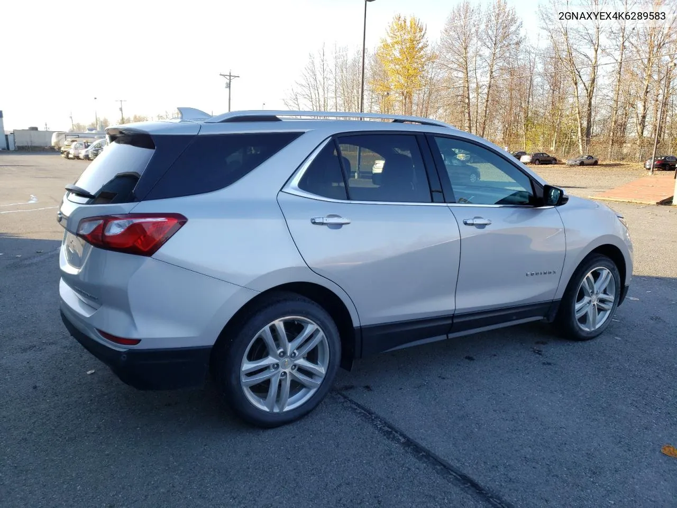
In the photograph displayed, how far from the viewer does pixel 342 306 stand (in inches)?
130

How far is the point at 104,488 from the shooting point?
258 centimetres

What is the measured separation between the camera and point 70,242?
124 inches

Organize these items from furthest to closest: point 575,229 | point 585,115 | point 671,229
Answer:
point 585,115 → point 671,229 → point 575,229

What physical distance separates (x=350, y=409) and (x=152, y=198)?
1774 millimetres

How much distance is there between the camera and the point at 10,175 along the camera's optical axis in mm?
25672

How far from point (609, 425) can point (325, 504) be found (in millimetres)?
1869

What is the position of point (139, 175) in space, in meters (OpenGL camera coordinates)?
(-1.06, 0.42, -2.86)

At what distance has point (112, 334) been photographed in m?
2.73

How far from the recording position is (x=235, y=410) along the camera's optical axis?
303cm

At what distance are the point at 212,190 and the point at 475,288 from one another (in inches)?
79.2

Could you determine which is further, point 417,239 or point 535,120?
point 535,120

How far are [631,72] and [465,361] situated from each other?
53622 millimetres

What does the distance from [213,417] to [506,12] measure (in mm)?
52701

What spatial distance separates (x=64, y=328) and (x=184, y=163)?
2647 mm

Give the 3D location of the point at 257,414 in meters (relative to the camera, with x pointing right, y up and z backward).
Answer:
(-0.46, -0.92, -3.08)

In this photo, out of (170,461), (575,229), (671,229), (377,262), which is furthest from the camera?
(671,229)

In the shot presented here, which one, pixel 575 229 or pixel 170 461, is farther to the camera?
pixel 575 229

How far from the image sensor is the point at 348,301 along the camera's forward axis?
329 centimetres

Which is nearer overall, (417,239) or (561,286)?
(417,239)

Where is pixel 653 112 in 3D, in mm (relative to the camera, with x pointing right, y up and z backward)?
(27793, 12464, -47250)

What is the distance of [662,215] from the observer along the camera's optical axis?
1438cm

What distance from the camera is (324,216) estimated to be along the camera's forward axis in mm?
3148
